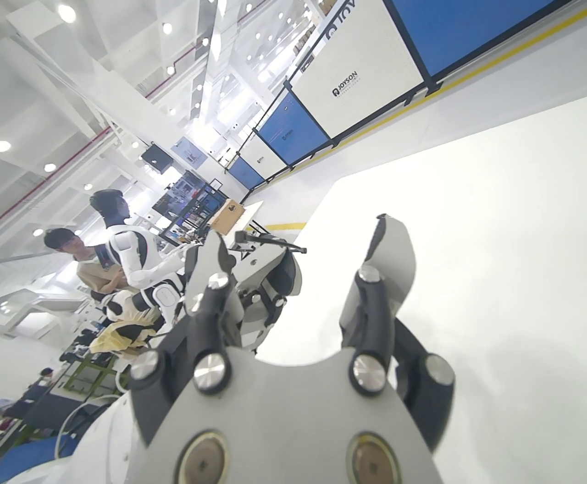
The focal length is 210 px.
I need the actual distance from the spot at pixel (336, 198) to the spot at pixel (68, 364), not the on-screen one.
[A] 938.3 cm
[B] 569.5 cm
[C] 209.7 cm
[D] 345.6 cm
D
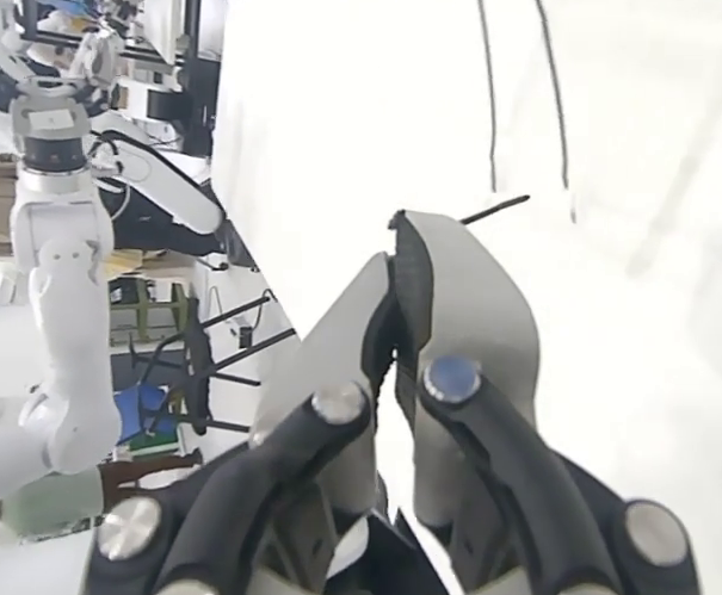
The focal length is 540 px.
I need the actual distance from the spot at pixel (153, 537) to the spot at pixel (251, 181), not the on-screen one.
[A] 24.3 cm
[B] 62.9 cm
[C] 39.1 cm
B
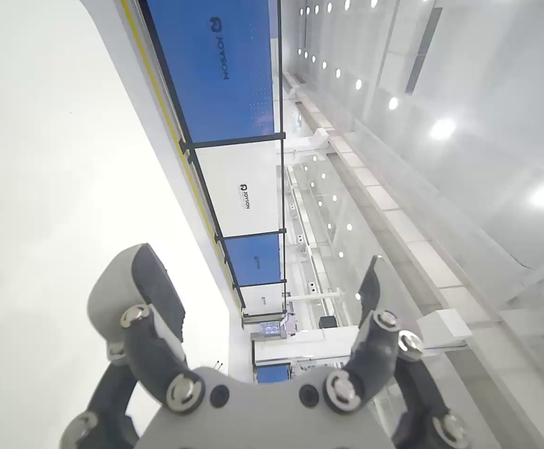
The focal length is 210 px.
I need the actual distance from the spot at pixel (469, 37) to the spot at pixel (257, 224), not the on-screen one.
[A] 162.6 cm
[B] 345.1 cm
B
